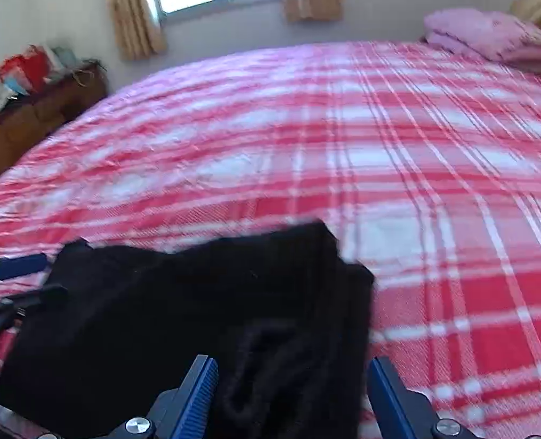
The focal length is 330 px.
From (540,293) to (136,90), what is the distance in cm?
138.2

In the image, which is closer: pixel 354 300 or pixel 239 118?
pixel 354 300

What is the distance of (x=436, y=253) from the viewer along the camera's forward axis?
20.0 centimetres

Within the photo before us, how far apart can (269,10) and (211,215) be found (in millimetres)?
2221

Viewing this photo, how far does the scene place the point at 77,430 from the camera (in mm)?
126

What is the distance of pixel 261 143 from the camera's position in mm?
443

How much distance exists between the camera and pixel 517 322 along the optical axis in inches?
5.29

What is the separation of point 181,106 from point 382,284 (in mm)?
680

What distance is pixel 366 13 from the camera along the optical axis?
1.827 metres

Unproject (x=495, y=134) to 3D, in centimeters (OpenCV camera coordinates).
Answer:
(32.6, -14.2, 39.2)

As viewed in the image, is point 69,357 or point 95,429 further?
point 69,357

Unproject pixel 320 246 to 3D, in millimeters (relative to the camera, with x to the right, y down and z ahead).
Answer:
(25, 14, 167)

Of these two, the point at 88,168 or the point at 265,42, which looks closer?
the point at 88,168

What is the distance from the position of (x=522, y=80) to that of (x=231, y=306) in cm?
97.4

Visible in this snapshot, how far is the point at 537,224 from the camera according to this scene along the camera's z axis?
0.196 m

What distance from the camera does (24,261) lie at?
0.772 ft

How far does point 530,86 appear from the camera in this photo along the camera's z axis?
607 millimetres

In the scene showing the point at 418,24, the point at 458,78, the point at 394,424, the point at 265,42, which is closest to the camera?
the point at 394,424

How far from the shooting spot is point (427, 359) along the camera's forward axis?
5.51 inches

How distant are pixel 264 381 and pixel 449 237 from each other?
16.5cm

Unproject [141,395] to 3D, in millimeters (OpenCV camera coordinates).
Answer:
(-64, 81, 132)

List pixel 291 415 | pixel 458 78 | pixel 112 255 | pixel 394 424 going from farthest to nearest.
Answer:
pixel 458 78, pixel 112 255, pixel 291 415, pixel 394 424

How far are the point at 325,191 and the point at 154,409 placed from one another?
0.840 ft
